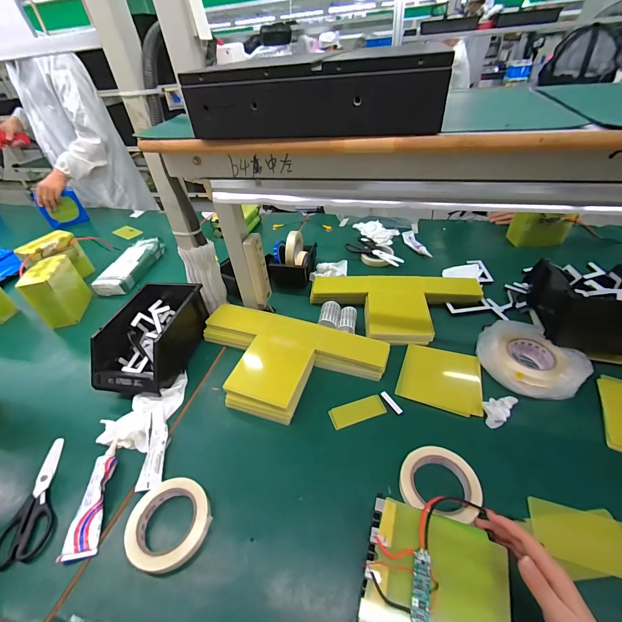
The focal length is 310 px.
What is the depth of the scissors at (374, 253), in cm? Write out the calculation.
Edge pixels: (346, 243), (400, 266)
Physical span across the view ≈ 18.5 cm
Span in pixels = √((400 − 346)² + (266 − 243)²) = 59 px
Distance = focal length × physical span ÷ span in pixels = 310 × 18.5 ÷ 59 = 97.2 cm
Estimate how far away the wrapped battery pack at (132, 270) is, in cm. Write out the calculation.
Edge pixels: (101, 296), (159, 238)
Physical span across the view ≈ 27.5 cm
Span in pixels = √((159 − 101)² + (296 − 238)²) = 82 px
Distance = focal length × physical span ÷ span in pixels = 310 × 27.5 ÷ 82 = 104.0 cm
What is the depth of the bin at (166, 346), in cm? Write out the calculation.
Edge pixels: (95, 389), (200, 285)
Physical span across the view ≈ 33.3 cm
Span in pixels = √((200 − 95)² + (389 − 285)²) = 148 px
Distance = focal length × physical span ÷ span in pixels = 310 × 33.3 ÷ 148 = 69.8 cm
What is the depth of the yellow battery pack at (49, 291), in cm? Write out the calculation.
Edge pixels: (33, 265), (80, 320)
Physical span across the view ≈ 20.3 cm
Span in pixels = √((80 − 33)² + (320 − 265)²) = 72 px
Distance = focal length × physical span ÷ span in pixels = 310 × 20.3 ÷ 72 = 87.4 cm
